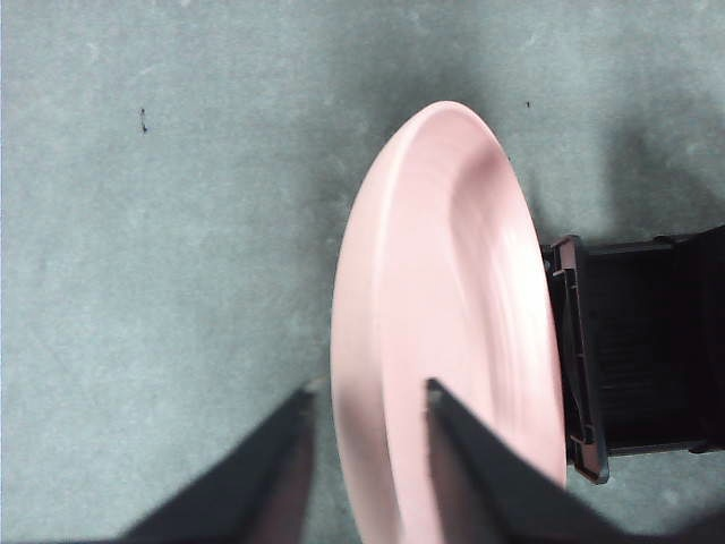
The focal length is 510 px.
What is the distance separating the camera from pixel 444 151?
0.702ft

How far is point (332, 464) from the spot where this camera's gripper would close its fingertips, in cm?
18.5

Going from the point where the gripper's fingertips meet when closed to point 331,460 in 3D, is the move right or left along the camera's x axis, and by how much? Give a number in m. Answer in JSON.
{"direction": "left", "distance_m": 0.023}

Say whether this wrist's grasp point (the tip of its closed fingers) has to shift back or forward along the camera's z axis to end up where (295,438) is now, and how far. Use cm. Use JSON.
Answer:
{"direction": "back", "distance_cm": 2.7}

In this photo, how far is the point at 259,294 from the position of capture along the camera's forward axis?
0.302 m

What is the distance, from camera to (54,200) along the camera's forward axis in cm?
30.9

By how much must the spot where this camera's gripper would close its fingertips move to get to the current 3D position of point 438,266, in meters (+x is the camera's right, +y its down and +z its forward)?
(0.029, -0.032, 0.102)

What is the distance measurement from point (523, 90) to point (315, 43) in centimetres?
13.3

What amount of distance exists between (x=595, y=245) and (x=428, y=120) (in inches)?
6.72

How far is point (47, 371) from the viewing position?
0.970 feet

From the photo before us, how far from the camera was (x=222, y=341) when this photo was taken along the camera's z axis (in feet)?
0.979

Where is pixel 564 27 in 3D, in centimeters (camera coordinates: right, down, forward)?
(12.2, -15.4, 32.5)

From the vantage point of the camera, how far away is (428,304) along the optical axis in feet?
0.712

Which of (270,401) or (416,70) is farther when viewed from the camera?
(416,70)

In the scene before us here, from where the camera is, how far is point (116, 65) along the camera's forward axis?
321 millimetres

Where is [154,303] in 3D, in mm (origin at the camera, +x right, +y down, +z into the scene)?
(-126, 18, 301)

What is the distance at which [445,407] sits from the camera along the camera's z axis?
0.105 m

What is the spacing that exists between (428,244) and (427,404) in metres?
0.106

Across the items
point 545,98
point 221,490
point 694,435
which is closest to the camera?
point 221,490

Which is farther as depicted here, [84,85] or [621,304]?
[84,85]

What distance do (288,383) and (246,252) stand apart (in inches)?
3.19

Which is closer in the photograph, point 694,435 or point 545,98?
point 694,435

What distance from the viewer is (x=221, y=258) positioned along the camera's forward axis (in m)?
0.305

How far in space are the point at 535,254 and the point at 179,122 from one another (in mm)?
224

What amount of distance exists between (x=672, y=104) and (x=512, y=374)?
0.202 metres

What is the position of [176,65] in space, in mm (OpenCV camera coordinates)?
(-121, -129, 321)

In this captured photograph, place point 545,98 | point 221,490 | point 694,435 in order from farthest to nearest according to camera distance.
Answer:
point 545,98
point 694,435
point 221,490
